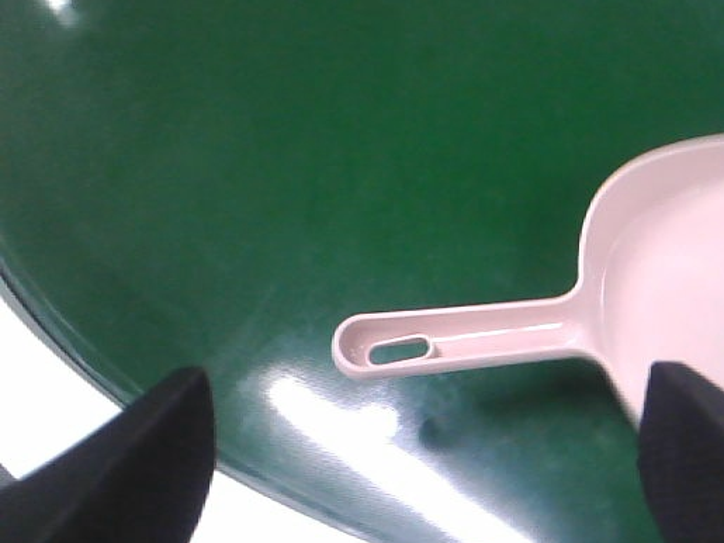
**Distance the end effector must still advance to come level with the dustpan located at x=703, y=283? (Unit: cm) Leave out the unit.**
26.6

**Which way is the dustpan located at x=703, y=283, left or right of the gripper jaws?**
right

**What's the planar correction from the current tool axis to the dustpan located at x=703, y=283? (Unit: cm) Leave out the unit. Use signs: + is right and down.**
16.5, 10.4

